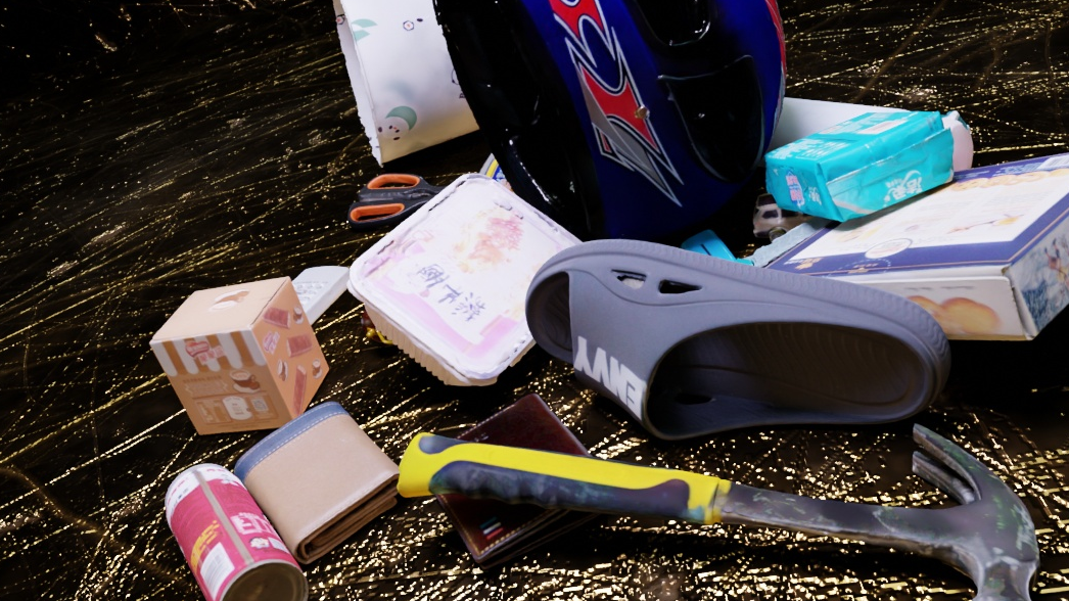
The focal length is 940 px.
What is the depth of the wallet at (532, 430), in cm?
58.9
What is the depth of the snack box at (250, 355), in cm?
74.9
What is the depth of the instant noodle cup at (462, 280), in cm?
72.5
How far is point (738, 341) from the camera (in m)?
0.53
